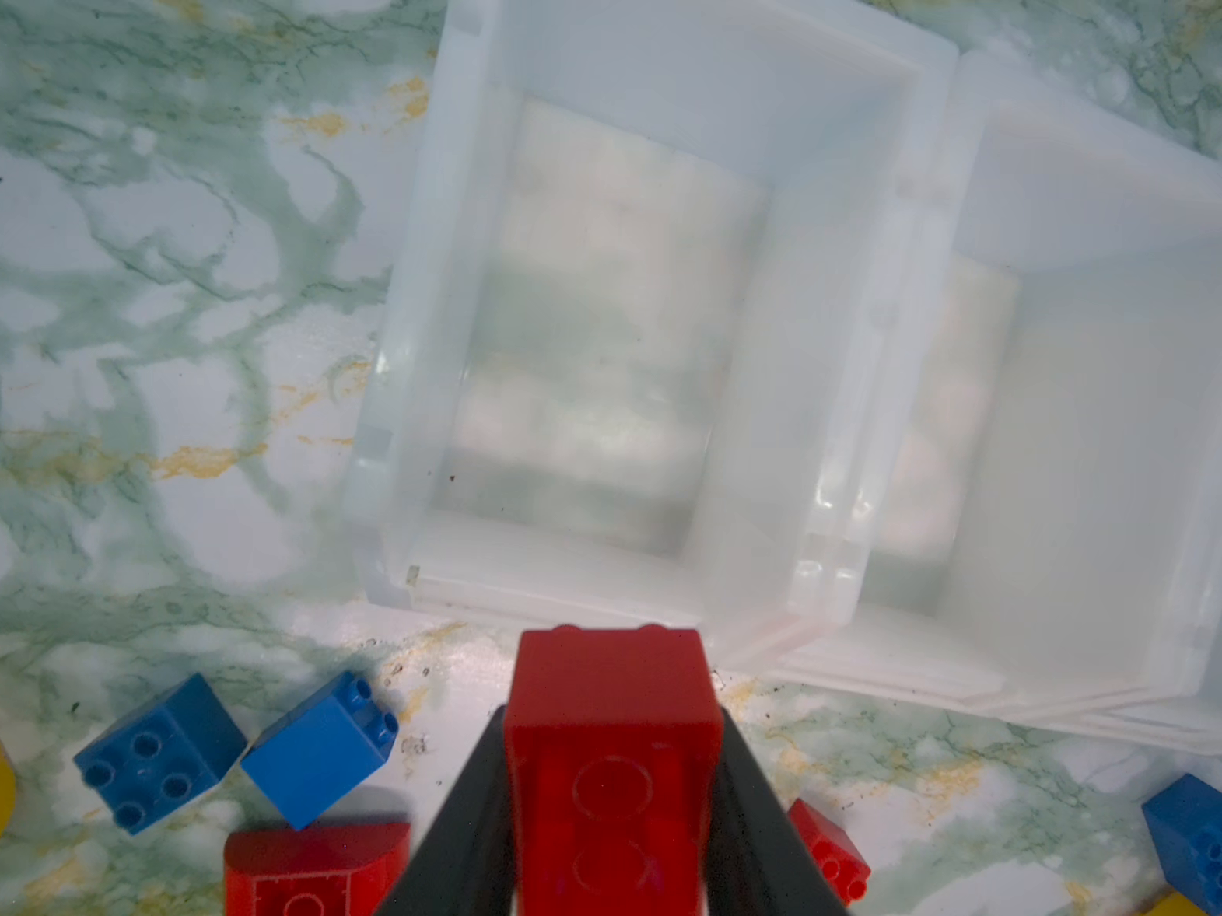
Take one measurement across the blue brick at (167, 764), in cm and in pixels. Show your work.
Physical size ~ 3.3 cm
Opposite edges: (133, 712), (191, 799)
Size in the image = sqrt((191 - 133)**2 + (799 - 712)**2) = 105 px
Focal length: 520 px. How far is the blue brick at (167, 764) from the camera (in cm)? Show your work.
Depth = focal length * physical size / size in the image = 520 * 3.3 / 105 = 16.3 cm
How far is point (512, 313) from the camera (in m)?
0.194
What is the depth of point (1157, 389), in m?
0.161
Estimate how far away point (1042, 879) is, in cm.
26.1
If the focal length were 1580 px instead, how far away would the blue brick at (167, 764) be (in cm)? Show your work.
Depth = focal length * physical size / size in the image = 1580 * 3.3 / 105 = 49.7 cm
